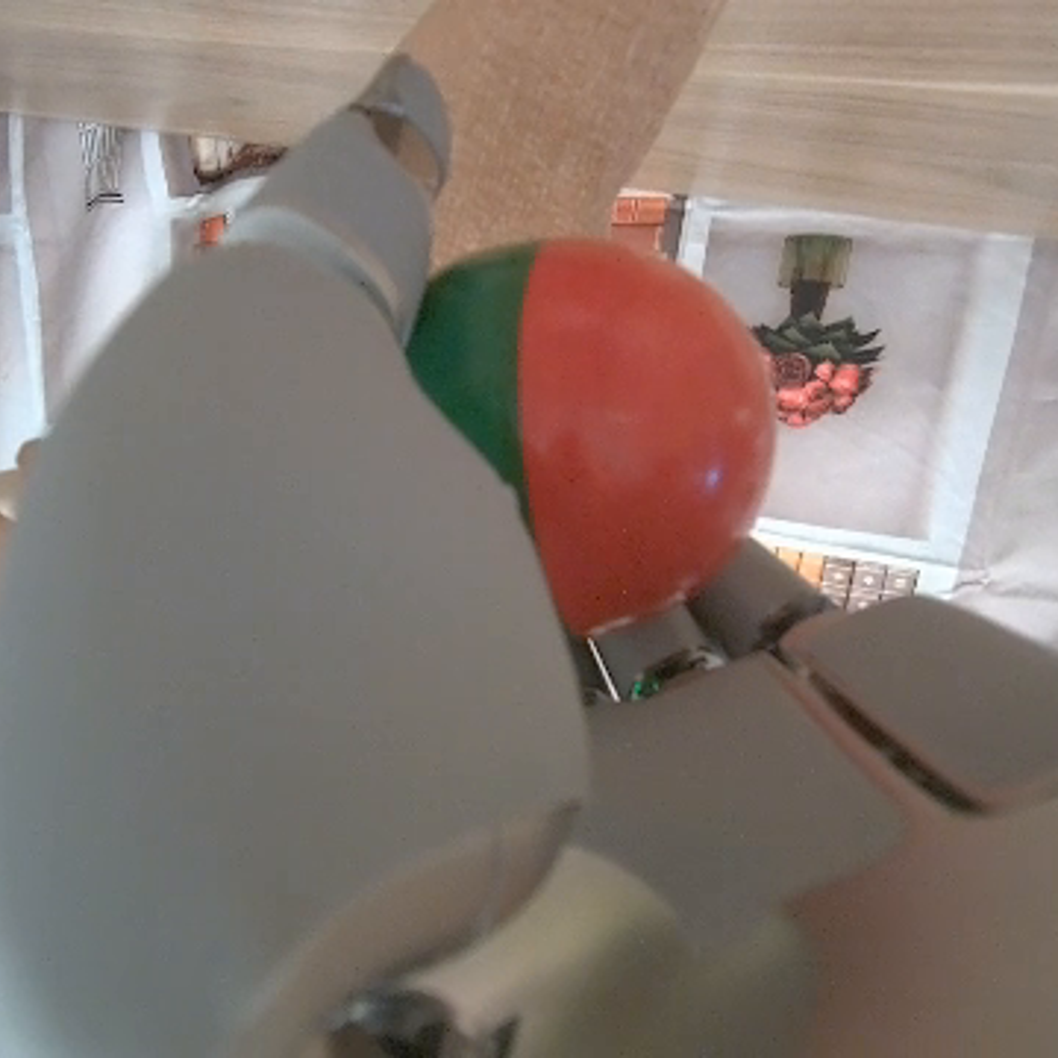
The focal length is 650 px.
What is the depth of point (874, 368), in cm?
42.2
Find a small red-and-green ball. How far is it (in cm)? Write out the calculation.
Position in the image: (612, 412)
Edges: (518, 245), (713, 570)
Size in the image = √((713 − 518)² + (570 − 245)²) = 379 px
Physical size ≈ 5.3 cm
Distance = focal length × physical size ÷ size in the image = 650 × 5.3 ÷ 379 = 9.1 cm
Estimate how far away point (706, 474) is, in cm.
9.3
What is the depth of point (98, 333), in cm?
67.9
